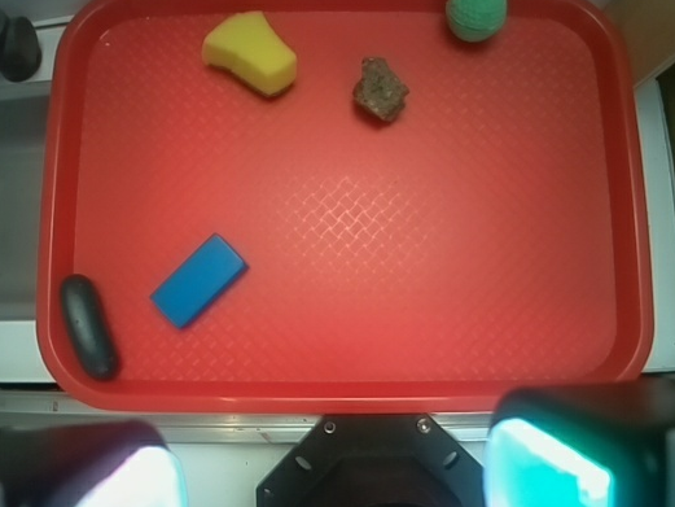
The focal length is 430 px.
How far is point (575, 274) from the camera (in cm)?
31.6
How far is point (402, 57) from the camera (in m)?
0.325
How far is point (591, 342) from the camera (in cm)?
31.1
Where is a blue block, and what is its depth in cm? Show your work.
Pixel: (200, 280)
Endpoints: (163, 315), (232, 249)
Apparent size = sqrt((232 - 163)^2 + (315 - 249)^2) = 95 px
Physical size ≈ 6.8 cm
Depth = focal length * physical size / apparent size = 430 * 6.8 / 95 = 30.8 cm
